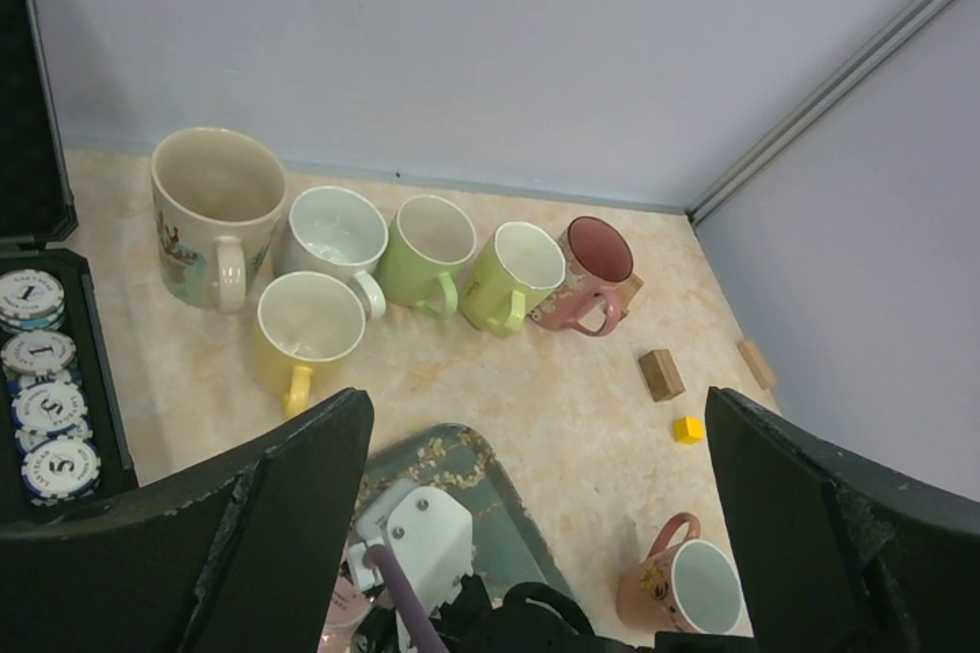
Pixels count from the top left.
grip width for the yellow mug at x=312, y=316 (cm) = 10.4
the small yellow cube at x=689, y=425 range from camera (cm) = 72.2
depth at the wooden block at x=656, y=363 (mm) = 743
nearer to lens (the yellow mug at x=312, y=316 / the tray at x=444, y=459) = yellow mug
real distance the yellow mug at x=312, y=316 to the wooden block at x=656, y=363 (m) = 0.429
